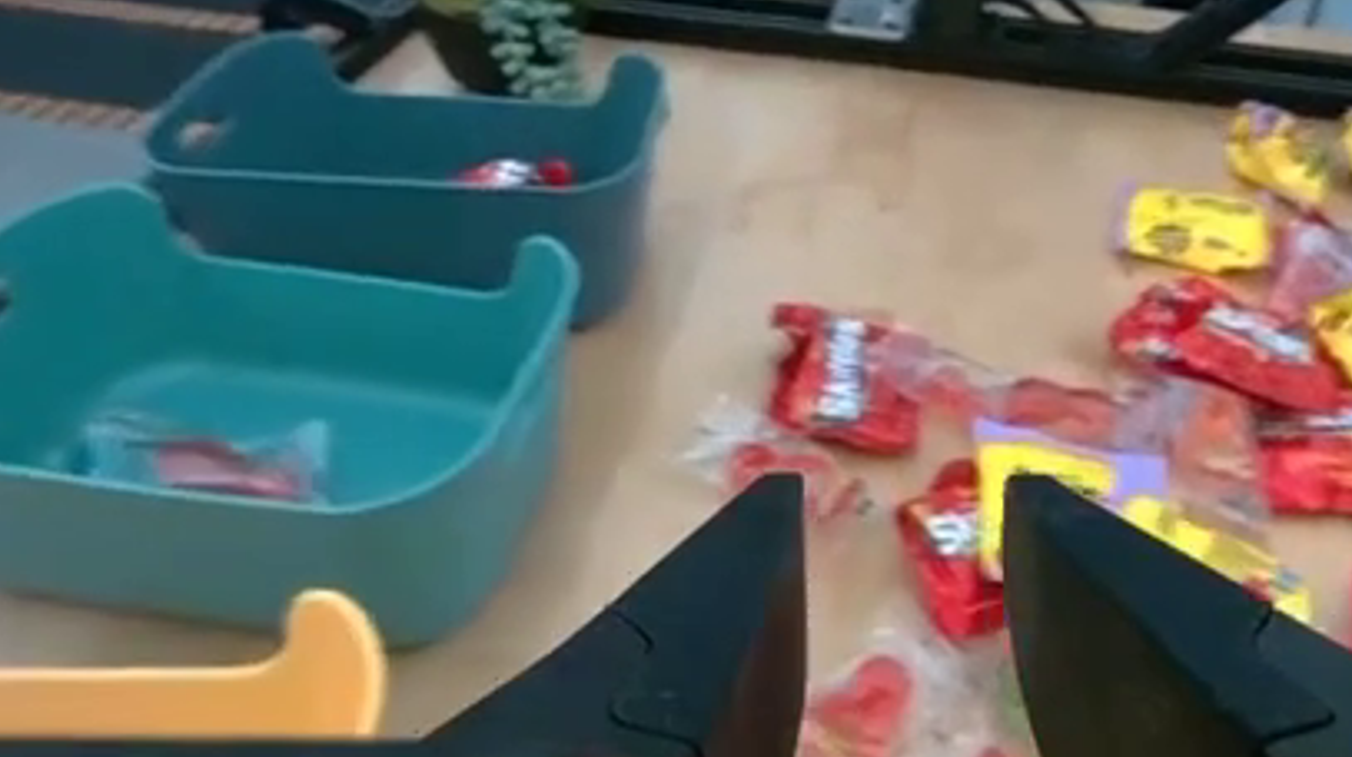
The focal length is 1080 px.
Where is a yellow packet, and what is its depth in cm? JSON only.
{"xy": [1197, 234], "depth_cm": 56.3}
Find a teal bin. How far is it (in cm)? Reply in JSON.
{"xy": [81, 323], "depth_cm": 39.7}
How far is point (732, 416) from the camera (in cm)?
42.9
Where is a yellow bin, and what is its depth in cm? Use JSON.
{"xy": [310, 692], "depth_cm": 26.5}
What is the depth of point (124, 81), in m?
2.544
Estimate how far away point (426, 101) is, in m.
0.538
